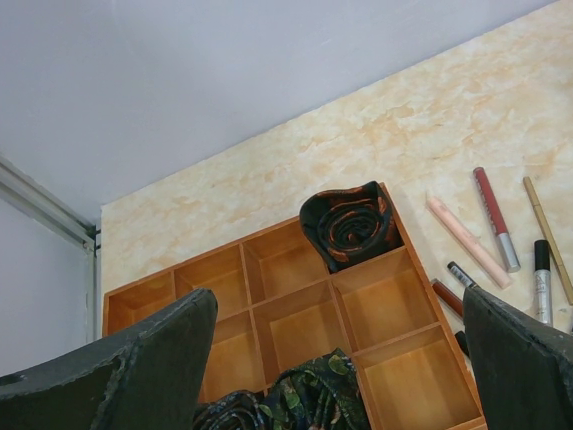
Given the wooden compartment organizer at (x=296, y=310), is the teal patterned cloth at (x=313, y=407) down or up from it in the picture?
down
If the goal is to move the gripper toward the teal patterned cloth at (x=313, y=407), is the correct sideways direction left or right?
left
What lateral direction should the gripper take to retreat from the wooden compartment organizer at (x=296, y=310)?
right
